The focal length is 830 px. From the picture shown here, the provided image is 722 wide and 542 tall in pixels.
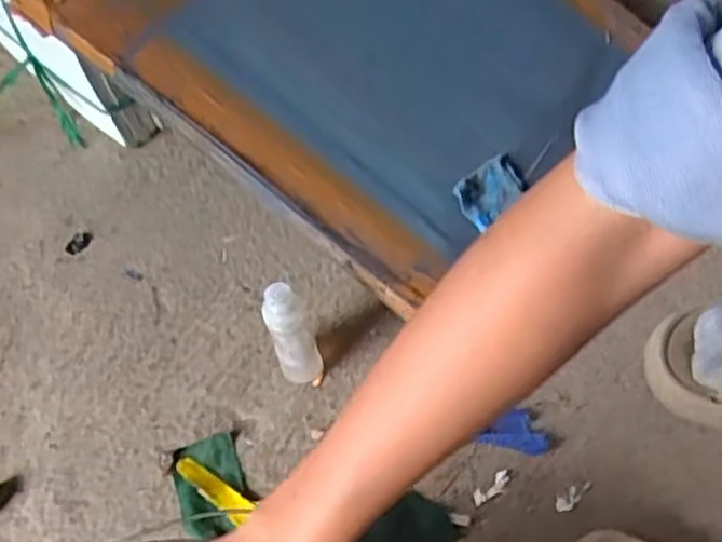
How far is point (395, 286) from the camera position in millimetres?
633

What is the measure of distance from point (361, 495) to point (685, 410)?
1.154 ft

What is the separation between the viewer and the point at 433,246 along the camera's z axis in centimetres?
64.7

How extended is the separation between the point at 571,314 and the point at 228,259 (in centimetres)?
45.2

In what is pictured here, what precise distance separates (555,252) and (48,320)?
0.52 m

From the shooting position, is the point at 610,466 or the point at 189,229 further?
the point at 189,229

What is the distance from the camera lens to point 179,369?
0.67 m

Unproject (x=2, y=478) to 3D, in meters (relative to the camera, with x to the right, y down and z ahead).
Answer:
(-0.264, 0.154, 0.639)

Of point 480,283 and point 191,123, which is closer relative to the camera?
point 480,283

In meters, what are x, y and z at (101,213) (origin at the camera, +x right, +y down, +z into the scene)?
(-0.231, -0.052, 0.765)

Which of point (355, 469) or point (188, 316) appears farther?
point (188, 316)

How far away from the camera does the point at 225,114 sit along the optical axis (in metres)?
0.65

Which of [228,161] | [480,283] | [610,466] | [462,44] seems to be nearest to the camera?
[480,283]

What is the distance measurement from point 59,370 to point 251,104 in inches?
10.24

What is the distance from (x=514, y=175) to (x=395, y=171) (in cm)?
10.2

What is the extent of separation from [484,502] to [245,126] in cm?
33.1

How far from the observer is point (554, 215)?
0.31 m

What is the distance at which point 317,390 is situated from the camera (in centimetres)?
65.0

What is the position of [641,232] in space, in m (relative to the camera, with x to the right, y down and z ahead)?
(0.105, -0.014, 0.307)

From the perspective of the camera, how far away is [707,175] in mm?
264

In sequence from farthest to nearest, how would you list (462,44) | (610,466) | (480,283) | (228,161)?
(462,44)
(228,161)
(610,466)
(480,283)

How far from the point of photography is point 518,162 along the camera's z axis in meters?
0.70

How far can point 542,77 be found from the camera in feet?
2.44
